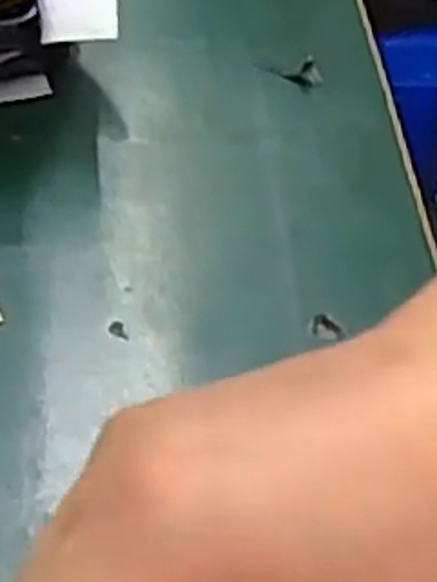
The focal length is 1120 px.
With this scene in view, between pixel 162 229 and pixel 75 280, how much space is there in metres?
0.037

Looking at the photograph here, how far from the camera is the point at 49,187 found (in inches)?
15.83

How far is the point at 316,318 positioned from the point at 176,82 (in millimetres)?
134

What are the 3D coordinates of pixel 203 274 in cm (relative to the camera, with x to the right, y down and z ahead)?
(-0.5, -0.6, 37.5)

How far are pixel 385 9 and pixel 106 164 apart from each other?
66.9 centimetres

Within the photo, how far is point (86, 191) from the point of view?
0.404 meters

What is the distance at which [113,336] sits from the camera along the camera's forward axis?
355 millimetres

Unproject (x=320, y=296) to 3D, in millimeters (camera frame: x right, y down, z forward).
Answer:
(33, 2, 374)

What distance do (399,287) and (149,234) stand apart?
86 millimetres

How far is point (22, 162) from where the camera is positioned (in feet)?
1.342

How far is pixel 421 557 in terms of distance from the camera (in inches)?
8.18

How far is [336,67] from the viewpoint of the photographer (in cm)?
46.2

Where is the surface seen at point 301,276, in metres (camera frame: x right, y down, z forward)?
(0.028, -0.005, 0.380)

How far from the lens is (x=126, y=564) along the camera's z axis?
19.6 centimetres

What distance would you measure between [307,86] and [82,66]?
92 millimetres

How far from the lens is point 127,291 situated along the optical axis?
36.9 cm

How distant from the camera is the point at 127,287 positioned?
0.370 metres
